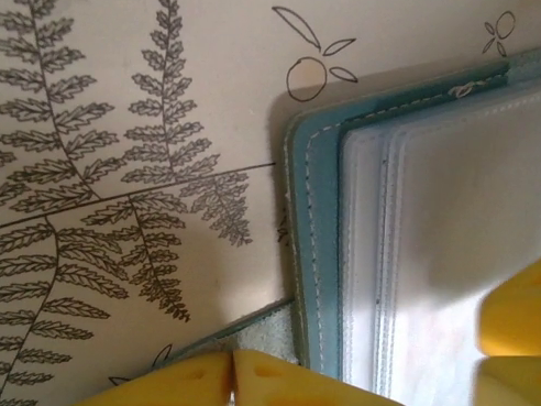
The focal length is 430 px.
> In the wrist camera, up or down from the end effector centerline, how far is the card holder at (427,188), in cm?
To line the gripper up with the card holder at (427,188) in its own frame, it must move 3.9 cm up.
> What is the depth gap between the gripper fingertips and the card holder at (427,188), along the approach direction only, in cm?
Looking down the gripper's axis, the fingertips are behind the card holder at (427,188) by 1.0 cm.
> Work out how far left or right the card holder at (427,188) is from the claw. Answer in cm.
The sideways correction needed to align the end effector with the card holder at (427,188) is 3.9 cm right.
